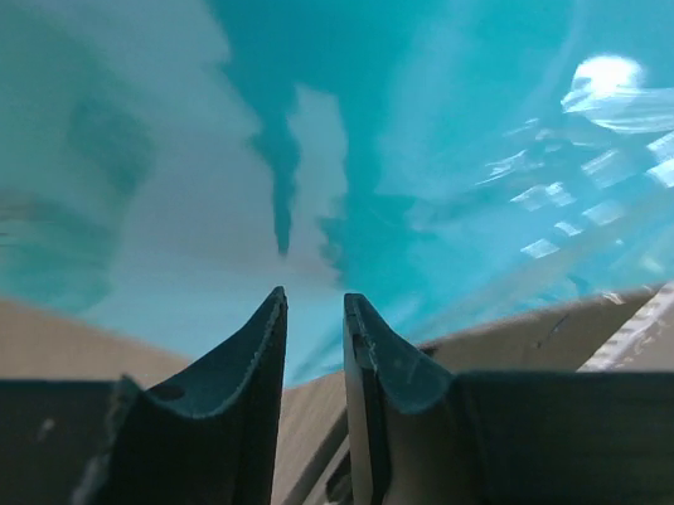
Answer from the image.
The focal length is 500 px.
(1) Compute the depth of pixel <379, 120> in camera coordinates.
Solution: Approximately 15.5 centimetres.
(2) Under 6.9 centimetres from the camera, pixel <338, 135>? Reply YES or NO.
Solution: NO.
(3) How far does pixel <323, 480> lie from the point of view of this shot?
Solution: Approximately 34.6 centimetres.
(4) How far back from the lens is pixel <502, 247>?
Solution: Approximately 20.8 centimetres.
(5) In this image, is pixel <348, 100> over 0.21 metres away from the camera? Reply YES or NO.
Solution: NO.
